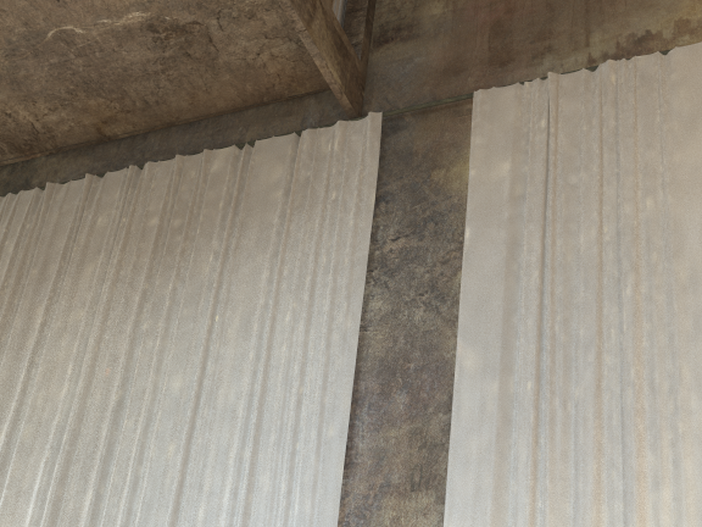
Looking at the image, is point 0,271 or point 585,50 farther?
point 0,271

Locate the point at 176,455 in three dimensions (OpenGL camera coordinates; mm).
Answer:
(-1591, -1750, -9693)

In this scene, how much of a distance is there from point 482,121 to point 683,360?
3.38 metres

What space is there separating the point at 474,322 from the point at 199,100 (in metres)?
4.78

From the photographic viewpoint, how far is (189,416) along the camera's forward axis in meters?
9.79

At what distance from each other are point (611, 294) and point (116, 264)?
531cm

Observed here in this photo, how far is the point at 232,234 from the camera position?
1105 centimetres

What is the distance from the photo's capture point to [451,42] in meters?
11.6

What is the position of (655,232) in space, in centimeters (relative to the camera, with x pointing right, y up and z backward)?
(255, 26, -895)

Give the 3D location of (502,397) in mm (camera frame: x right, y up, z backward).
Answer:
(1236, -1087, -8642)

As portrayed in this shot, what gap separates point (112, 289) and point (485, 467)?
15.7 feet

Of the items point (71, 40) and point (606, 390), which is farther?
point (71, 40)

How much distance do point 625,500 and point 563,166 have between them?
3295mm

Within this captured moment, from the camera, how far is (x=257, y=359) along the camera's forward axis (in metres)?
9.91

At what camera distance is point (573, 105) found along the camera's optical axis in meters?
10.1

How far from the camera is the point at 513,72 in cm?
1092

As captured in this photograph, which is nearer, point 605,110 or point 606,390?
point 606,390

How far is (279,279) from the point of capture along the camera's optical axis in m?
10.4

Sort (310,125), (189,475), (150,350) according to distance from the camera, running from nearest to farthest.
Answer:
(189,475) → (150,350) → (310,125)

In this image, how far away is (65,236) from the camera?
12.1 meters

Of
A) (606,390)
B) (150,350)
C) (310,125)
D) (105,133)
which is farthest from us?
(105,133)

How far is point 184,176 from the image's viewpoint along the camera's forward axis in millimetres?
11817

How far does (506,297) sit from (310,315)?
1902 mm
